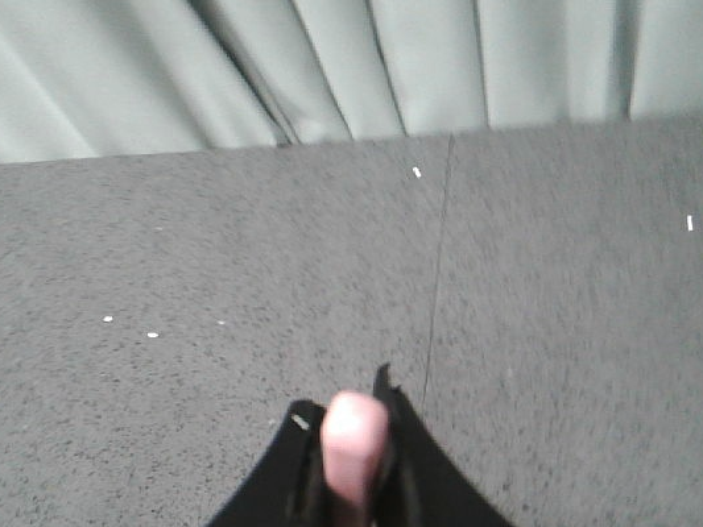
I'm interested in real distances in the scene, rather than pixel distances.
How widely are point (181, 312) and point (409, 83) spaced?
0.255 m

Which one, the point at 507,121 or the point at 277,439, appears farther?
the point at 507,121

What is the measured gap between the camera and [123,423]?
1.415ft

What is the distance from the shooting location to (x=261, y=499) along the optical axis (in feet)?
0.263

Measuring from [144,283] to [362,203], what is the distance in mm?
186

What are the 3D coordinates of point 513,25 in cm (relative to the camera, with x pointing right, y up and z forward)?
(11.6, 17.0, 47.2)

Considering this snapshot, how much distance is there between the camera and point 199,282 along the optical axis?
0.505 meters

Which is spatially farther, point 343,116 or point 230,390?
point 343,116

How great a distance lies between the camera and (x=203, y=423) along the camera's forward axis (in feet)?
1.372

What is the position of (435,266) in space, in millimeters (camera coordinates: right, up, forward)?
(60, -2, 465)

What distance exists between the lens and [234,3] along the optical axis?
0.484 meters

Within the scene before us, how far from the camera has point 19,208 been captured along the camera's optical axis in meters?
0.621

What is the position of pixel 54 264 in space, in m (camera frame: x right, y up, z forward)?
(-0.256, -0.001, 0.557)

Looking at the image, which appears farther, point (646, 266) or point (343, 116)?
point (343, 116)

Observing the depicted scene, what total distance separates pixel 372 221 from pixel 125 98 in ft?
0.848

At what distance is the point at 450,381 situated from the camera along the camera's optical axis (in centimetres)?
40.2

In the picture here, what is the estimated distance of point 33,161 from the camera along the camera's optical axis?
67.1 cm

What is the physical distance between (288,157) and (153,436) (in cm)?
27.3

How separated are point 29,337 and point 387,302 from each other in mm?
282

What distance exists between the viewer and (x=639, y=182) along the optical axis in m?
0.476

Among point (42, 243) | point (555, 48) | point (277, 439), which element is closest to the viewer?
point (277, 439)

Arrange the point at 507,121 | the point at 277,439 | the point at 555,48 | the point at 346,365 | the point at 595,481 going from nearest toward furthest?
the point at 277,439 → the point at 595,481 → the point at 346,365 → the point at 555,48 → the point at 507,121

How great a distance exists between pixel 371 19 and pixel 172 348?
286 mm
